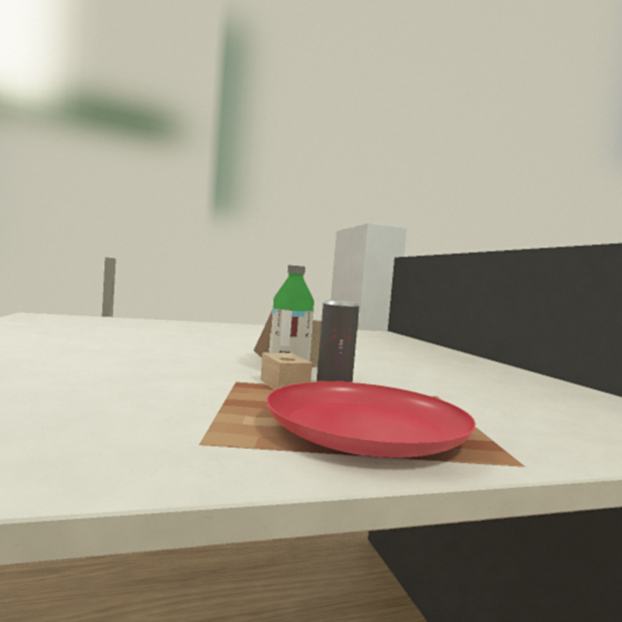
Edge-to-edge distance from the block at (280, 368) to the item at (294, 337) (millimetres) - 11 mm
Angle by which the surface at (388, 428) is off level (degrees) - 0°
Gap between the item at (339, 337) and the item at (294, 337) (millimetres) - 72 mm
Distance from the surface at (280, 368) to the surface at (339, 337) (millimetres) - 93 mm
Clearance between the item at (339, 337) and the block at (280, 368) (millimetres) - 8 mm
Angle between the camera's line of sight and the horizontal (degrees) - 4°
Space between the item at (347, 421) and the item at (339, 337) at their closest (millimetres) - 20 mm
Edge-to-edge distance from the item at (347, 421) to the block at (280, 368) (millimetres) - 53 mm
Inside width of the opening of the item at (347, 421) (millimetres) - 221 mm
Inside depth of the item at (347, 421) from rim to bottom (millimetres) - 22 mm
